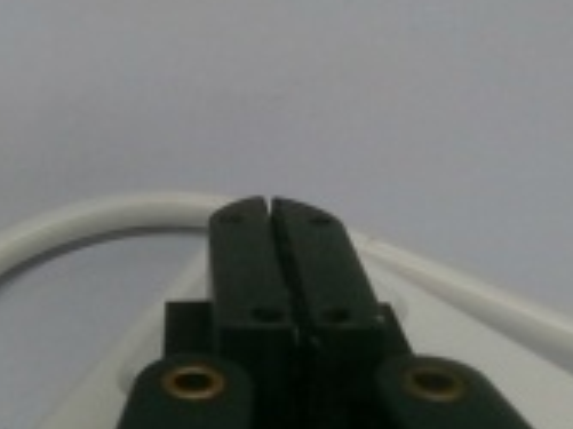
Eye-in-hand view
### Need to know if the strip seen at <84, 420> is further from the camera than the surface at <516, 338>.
No.

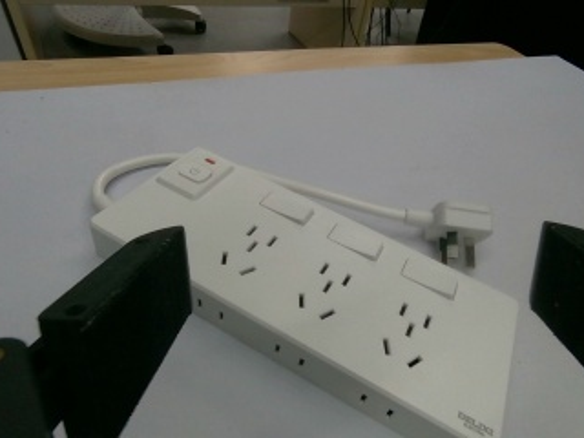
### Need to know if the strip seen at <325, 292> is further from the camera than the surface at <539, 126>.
No.

